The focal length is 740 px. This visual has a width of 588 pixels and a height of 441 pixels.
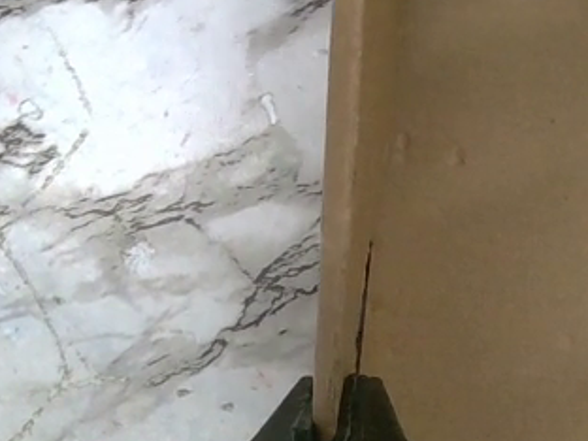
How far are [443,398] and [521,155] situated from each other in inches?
2.26

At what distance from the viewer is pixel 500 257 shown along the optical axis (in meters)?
0.16

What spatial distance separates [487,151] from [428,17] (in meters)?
0.03

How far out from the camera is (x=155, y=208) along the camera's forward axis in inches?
6.73

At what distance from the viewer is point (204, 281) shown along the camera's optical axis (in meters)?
0.17

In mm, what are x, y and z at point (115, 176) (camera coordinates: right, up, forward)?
(-39, 9, 171)

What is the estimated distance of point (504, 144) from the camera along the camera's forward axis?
0.16 meters

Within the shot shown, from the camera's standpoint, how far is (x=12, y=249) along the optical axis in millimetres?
174

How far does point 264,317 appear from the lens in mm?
172

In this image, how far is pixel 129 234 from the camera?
0.564 ft

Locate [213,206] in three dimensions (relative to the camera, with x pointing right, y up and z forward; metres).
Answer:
(-0.018, 0.003, 0.170)

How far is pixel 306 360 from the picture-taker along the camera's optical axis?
17.2cm

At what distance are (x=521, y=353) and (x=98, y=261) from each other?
98 millimetres

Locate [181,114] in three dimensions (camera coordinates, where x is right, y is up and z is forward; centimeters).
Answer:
(-2.4, 2.3, 16.9)

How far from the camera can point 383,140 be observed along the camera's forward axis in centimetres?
15.6

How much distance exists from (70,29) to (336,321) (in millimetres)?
90

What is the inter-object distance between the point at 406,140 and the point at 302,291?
41 millimetres

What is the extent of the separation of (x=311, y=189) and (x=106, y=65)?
52 millimetres
